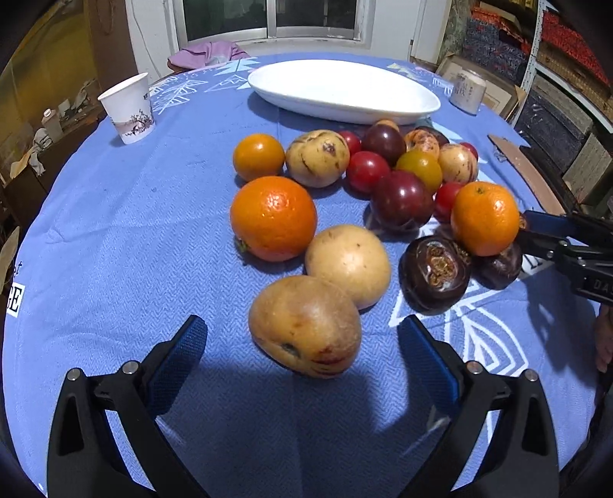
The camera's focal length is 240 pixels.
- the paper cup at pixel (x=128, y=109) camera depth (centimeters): 18.8
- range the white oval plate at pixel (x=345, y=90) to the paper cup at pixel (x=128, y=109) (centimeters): 29.6
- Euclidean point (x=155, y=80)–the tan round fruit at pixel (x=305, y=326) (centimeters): 158.5
